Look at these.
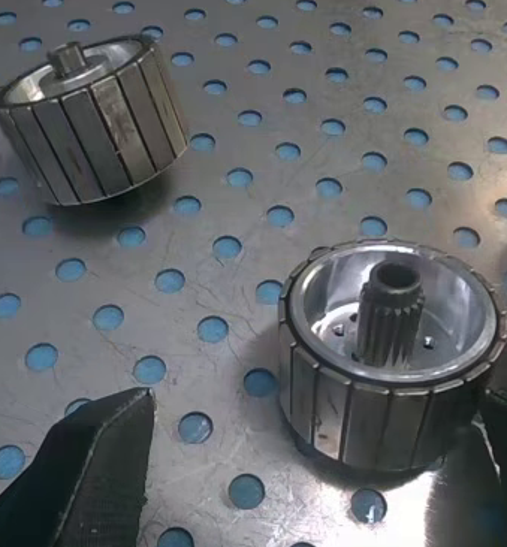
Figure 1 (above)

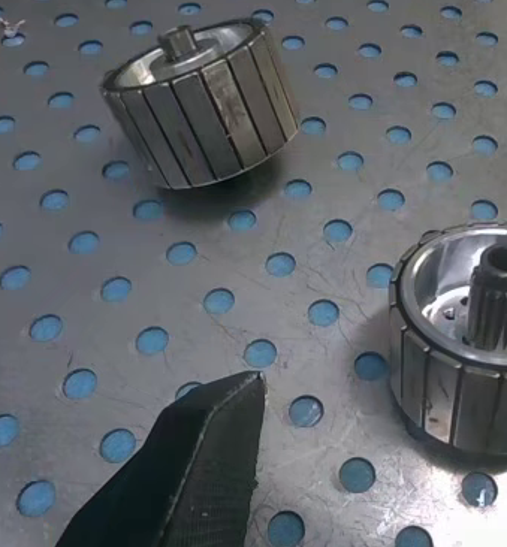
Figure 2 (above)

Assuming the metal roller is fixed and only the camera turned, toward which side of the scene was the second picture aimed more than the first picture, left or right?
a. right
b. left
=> b.
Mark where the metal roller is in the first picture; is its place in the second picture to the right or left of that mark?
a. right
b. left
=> a.
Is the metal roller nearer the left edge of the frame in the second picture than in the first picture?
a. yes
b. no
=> b.
